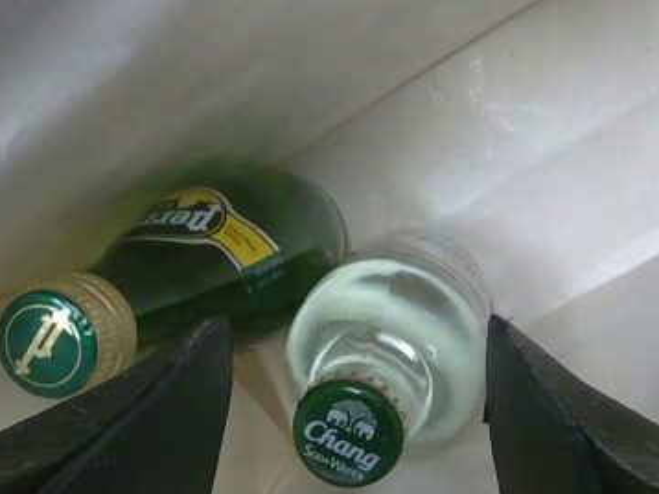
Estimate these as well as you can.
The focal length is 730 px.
3D dist point (385,470) to point (558,341): 14.4 centimetres.
point (415,459) depth: 23.7 centimetres.
closest to lens, point (630,452) or point (558,341): Point (630,452).
distance from camera to point (475,63): 31.1 centimetres.
point (510,279) depth: 32.1 centimetres.
